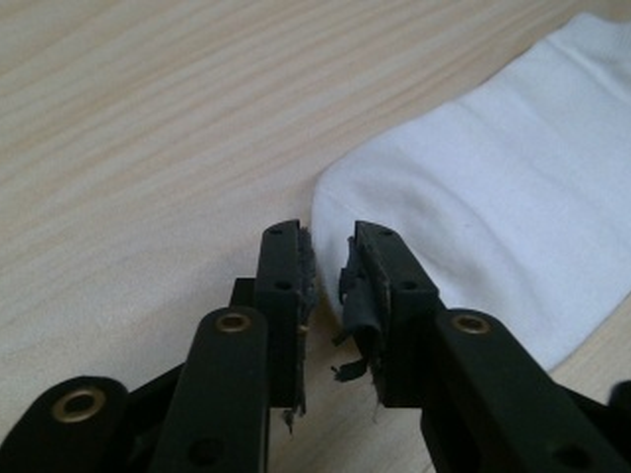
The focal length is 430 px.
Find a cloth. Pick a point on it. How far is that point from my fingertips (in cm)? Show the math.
Where the fingertips would meet: pixel (328, 265), depth ≈ 11.4 cm
Cloth: pixel (537, 186), depth ≈ 14.0 cm
Forward = object depth − fingertip depth = 14.0 − 11.4 = 2.6 cm
Right of the fingertips ≈ 7.1 cm
Down from the fingertips ≈ -2.4 cm
Straight-line distance = √(forward² + right² + down²) = √(2.6² + 7.1² + (-2.4)²) = 7.9 cm
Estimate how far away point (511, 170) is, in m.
0.142
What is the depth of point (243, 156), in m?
0.134
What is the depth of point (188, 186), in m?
0.127
